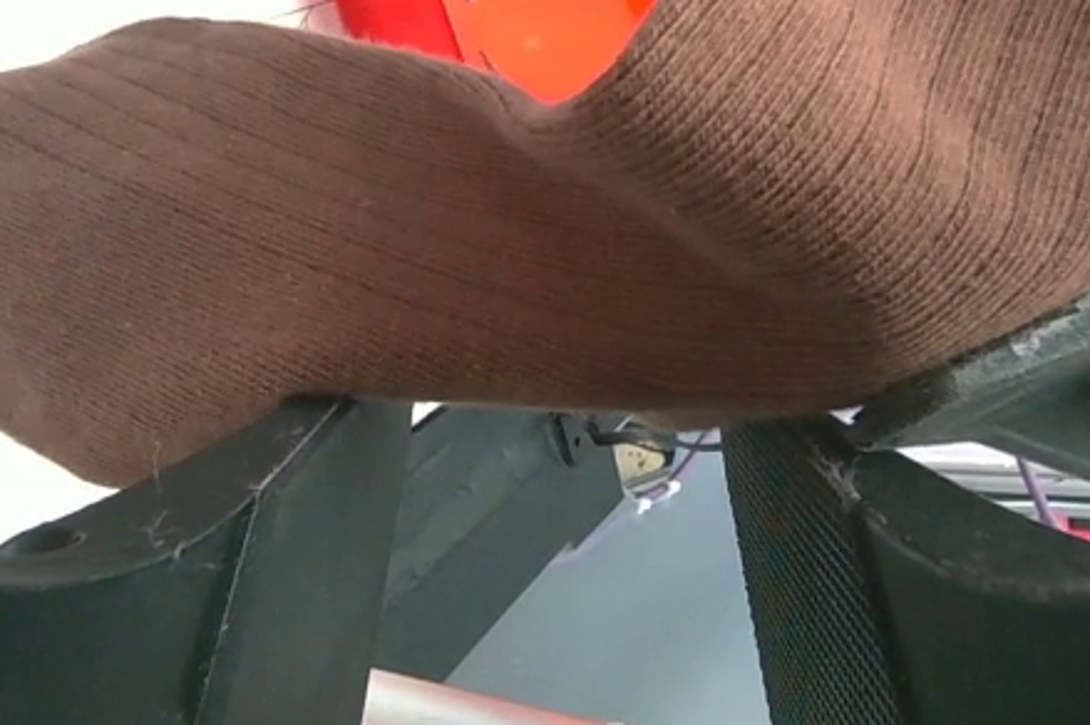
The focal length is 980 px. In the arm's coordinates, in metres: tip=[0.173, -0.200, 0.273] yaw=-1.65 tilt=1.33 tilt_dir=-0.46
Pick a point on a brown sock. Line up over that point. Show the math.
Brown sock: pixel (537, 209)
Where the gripper would land: (557, 360)
Offset right in the picture ≈ -0.043 m
Offset up in the picture ≈ 0.009 m
Picture right, in the arm's axes = (cos(yaw), sin(yaw)) = (cos(-1.65), sin(-1.65)) = (-0.079, -0.997)
Picture up, in the arm's axes = (-sin(yaw), cos(yaw)) = (0.997, -0.079)
Move = offset right · picture right + offset up · picture up = -0.043 · (-0.079, -0.997) + 0.009 · (0.997, -0.079) = (0.012, 0.042) m
New position = tip + move = (0.173, -0.200) + (0.012, 0.042) = (0.185, -0.158) m
Distance to move = √(0.012² + 0.042²) = 0.044 m
Already lined up (within 0.02 m)? 0.044 ≥ 0.02, so no
